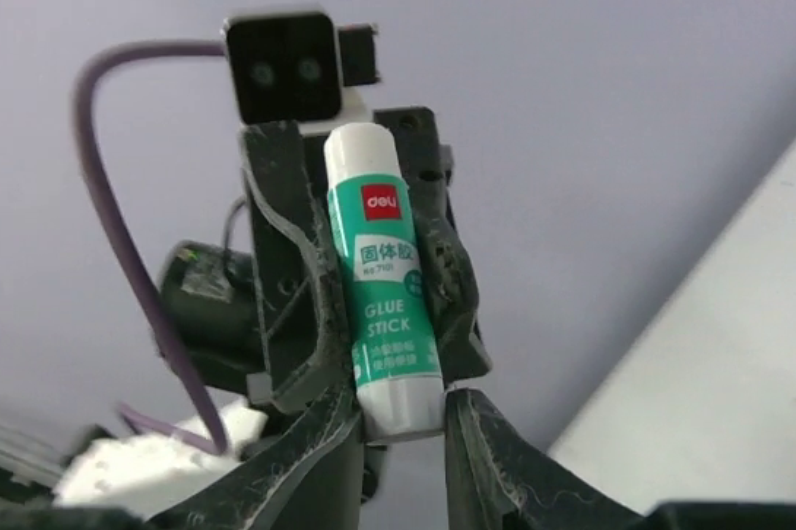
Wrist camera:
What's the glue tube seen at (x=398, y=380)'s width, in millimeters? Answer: 16mm
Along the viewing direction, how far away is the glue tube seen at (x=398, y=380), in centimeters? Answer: 12.8cm
